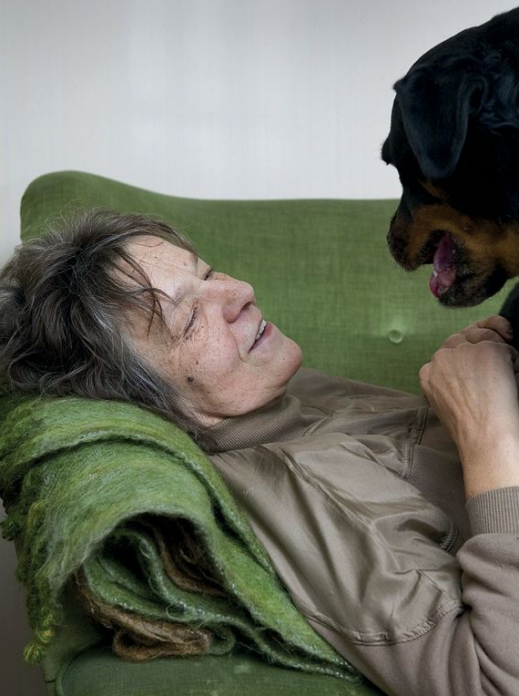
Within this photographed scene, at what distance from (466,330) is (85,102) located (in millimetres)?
1130

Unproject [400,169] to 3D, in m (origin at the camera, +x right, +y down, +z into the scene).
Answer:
(0.19, -0.24, 1.32)

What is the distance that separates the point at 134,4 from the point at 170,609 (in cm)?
152

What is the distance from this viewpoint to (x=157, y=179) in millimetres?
2292

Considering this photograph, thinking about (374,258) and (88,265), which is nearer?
(88,265)

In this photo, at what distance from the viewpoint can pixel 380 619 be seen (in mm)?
1075

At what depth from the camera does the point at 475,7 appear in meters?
2.34

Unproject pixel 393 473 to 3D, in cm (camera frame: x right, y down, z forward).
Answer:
(18, 17, 130)

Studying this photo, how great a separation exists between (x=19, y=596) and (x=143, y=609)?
1197 mm

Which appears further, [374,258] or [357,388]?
[374,258]

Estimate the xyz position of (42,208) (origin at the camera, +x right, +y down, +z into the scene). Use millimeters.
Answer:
(-414, -267, 1878)

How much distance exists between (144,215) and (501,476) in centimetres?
76

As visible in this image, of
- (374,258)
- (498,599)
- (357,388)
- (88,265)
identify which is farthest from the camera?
(374,258)

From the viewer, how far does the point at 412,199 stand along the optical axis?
133cm

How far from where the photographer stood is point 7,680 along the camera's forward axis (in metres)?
2.24

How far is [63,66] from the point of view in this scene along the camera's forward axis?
2193 millimetres

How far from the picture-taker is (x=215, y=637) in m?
1.21

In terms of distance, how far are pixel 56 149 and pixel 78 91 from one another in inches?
5.5

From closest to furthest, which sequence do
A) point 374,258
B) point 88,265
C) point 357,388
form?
point 88,265, point 357,388, point 374,258

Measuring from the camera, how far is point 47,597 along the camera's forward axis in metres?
1.08

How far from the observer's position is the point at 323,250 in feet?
6.60

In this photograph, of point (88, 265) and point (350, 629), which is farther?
point (88, 265)

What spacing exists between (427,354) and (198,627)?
96 cm
